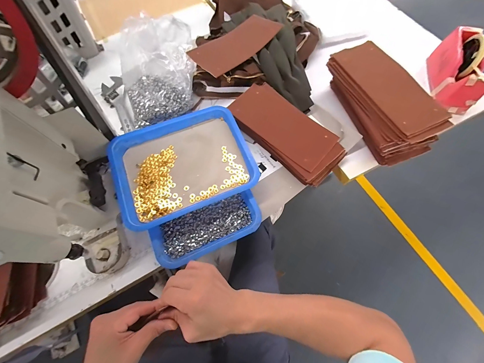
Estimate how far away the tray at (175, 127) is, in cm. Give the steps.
Edge pixels: (115, 192), (244, 141)
True size ≈ 31.1 cm
Apparent size = √((244 − 115)² + (192 − 141)²) = 139 px
Focal length ≈ 220 px
Depth = focal length × true size / apparent size = 220 × 31.1 / 139 = 49.2 cm
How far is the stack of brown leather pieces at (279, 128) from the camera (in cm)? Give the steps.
Edge pixels: (241, 94), (330, 172)
True size ≈ 28.7 cm
Apparent size = √((330 − 241)² + (172 − 94)²) = 118 px
Depth = focal length × true size / apparent size = 220 × 28.7 / 118 = 53.5 cm
